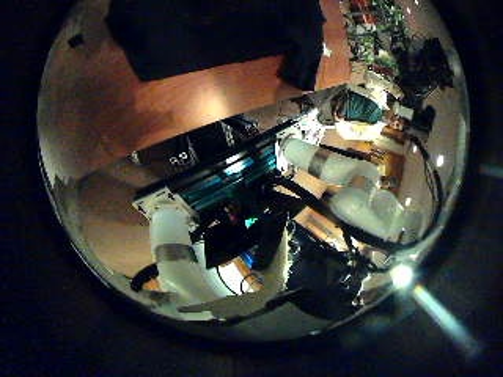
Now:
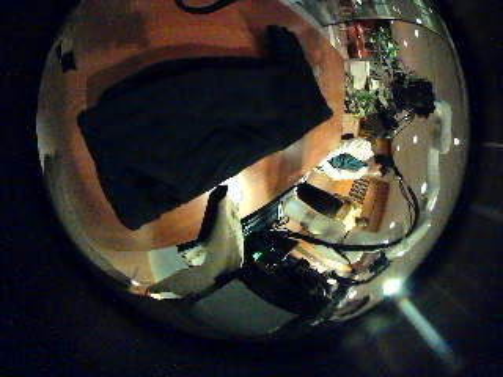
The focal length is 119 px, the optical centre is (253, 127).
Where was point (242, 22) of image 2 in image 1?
out of view
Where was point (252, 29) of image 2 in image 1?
out of view
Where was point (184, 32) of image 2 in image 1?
out of view
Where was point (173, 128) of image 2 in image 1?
out of view
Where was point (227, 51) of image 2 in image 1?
out of view
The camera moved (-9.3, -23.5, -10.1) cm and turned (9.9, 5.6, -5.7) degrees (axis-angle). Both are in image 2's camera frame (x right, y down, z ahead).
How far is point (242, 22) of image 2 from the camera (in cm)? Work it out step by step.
In image 1: out of view, so can't triangulate
Depth by eye ~ 18.7 cm
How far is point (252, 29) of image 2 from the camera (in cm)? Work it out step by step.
In image 1: out of view, so can't triangulate
Depth by eye ~ 20.2 cm
